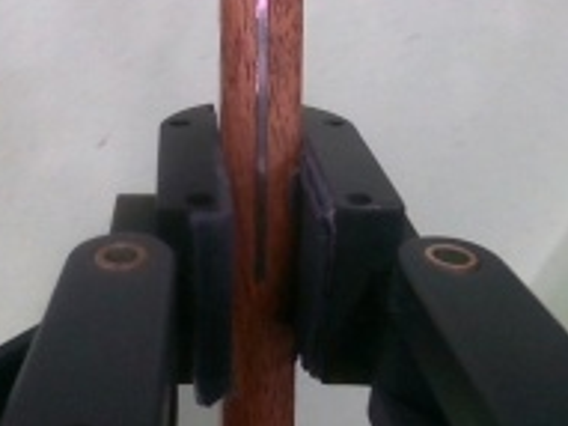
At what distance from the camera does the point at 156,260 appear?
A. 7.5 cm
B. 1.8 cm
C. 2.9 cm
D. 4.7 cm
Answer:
A. 7.5 cm
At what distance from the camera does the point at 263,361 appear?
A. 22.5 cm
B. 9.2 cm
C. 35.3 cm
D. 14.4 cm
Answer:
B. 9.2 cm
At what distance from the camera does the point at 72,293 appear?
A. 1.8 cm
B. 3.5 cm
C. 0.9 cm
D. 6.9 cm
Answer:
D. 6.9 cm
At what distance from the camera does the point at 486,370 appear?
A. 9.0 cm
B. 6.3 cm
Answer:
B. 6.3 cm
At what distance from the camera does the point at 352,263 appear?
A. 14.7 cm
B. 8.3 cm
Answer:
B. 8.3 cm
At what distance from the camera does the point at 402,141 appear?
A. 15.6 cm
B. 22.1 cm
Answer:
A. 15.6 cm
